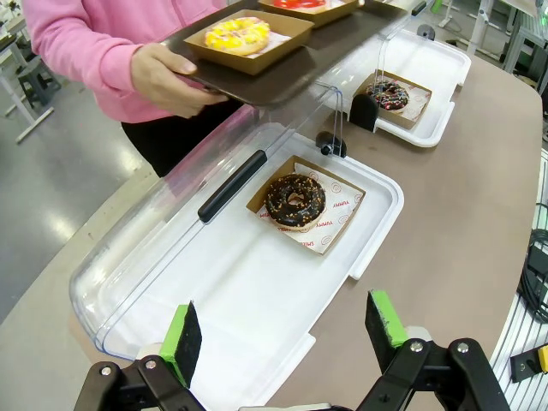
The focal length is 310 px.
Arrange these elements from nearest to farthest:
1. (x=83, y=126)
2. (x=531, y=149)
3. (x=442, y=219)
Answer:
(x=442, y=219) → (x=531, y=149) → (x=83, y=126)

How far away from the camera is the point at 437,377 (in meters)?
0.088

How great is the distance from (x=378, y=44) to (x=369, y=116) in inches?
5.64

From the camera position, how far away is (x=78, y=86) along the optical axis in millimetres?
2550

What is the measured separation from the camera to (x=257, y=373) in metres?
0.376

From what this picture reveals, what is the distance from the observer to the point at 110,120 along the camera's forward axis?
2.169m

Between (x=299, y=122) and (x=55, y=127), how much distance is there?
9.337 ft

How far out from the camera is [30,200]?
1.836 m

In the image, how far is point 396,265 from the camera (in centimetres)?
43.8

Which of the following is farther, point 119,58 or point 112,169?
point 112,169

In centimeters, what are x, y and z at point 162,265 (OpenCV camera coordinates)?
(-10.6, 5.3, 27.9)

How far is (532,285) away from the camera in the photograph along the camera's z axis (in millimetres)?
504

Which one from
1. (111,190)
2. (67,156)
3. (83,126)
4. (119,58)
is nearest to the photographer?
(119,58)

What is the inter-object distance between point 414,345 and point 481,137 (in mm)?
647

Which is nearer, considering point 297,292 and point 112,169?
point 297,292

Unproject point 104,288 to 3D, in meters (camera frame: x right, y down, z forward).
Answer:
(-0.169, 0.079, 0.273)

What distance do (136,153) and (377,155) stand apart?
71.09 inches

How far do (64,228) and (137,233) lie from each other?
1.832 metres

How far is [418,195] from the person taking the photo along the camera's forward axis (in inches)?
19.56

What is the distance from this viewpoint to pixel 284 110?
35.9 centimetres

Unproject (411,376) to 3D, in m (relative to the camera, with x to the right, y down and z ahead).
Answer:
(0.042, 0.050, 0.077)

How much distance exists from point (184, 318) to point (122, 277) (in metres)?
0.185
